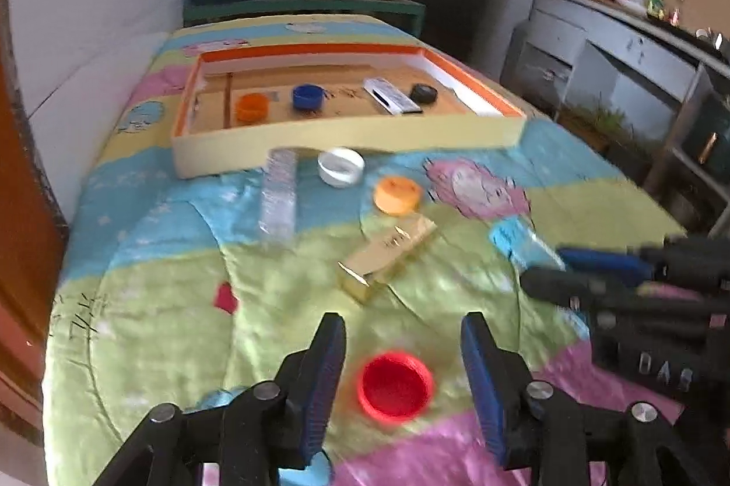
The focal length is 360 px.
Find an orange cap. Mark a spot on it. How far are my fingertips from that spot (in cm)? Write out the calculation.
Where the fingertips would meet: at (404, 322), depth ≈ 13.1 cm
Orange cap: at (397, 195), depth ≈ 22.2 cm
Forward = object depth − fingertip depth = 22.2 − 13.1 = 9.1 cm
Right of the fingertips ≈ -0.4 cm
Down from the fingertips ≈ -5.6 cm
Distance = √(forward² + right² + down²) = √(9.1² + (-0.4)² + (-5.6)²) = 10.7 cm
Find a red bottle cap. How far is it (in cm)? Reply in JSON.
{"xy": [395, 384], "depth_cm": 13.9}
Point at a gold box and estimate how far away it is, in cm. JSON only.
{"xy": [389, 253], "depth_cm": 17.8}
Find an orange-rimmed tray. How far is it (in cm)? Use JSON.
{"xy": [351, 132], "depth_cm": 24.9}
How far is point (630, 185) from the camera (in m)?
0.330
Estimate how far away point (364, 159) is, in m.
0.265
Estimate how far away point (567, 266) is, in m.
0.178
